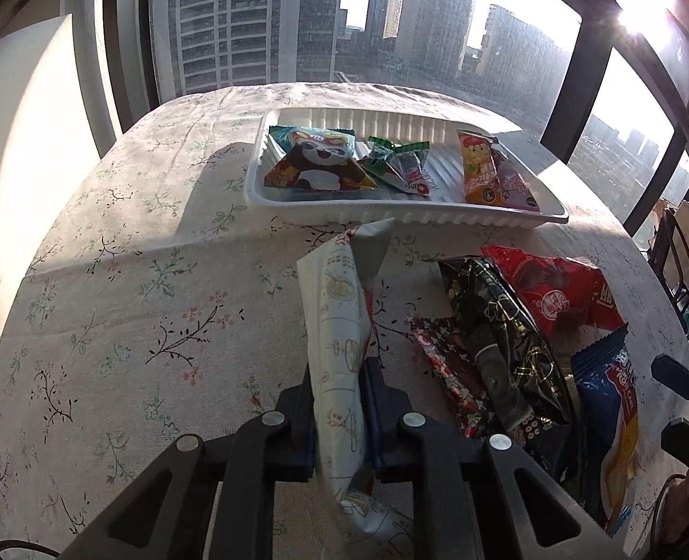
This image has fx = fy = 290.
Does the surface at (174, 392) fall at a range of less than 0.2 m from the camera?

yes

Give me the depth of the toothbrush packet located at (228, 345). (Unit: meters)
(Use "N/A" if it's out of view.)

N/A

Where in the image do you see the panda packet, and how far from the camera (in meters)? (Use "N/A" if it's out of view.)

(317, 164), 0.186 m

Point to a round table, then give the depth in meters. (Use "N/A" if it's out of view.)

(110, 296), 0.140 m

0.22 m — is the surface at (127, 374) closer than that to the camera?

yes

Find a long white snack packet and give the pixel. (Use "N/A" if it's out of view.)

(337, 324)

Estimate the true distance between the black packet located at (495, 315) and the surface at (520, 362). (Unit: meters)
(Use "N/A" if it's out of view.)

0.025

